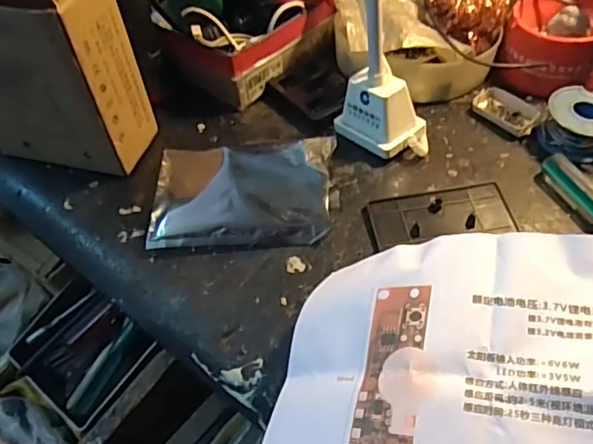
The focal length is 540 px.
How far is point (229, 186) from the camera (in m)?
0.378
